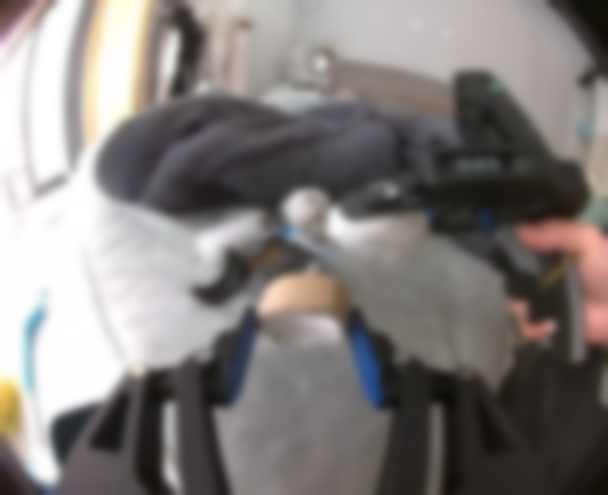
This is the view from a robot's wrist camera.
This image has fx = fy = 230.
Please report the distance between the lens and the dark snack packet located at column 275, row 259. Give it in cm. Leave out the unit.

19.2

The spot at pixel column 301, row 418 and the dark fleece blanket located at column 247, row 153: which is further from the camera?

dark fleece blanket located at column 247, row 153

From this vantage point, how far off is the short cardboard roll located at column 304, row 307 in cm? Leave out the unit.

9.4

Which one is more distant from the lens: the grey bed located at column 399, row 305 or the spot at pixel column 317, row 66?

spot at pixel column 317, row 66

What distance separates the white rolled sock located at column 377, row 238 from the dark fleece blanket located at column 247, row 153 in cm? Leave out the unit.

18.2

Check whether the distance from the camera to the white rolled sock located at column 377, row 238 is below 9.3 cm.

No

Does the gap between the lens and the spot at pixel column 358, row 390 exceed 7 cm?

Yes

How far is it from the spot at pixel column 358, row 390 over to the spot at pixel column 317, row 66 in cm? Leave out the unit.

244.2

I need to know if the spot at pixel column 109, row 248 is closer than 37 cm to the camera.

Yes

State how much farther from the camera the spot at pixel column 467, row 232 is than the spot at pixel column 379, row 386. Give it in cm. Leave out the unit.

26.6

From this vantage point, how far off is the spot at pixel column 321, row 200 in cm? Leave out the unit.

27.1

